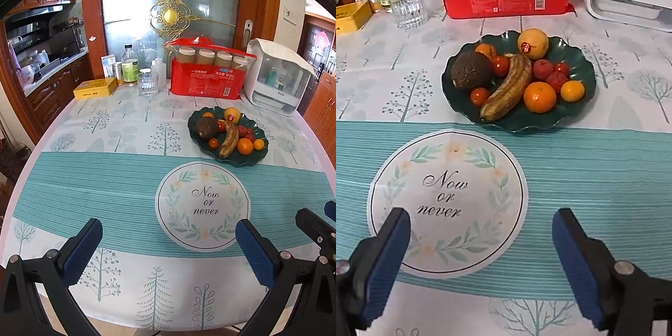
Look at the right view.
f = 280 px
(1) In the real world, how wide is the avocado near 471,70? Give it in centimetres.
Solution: ~6 centimetres.
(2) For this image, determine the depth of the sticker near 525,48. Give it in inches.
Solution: ~17 inches.
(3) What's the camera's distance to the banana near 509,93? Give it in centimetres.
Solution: ~37 centimetres.
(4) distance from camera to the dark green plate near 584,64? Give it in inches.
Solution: ~17 inches.
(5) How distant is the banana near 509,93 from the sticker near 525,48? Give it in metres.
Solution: ~0.12 metres.
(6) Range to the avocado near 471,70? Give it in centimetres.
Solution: ~39 centimetres.
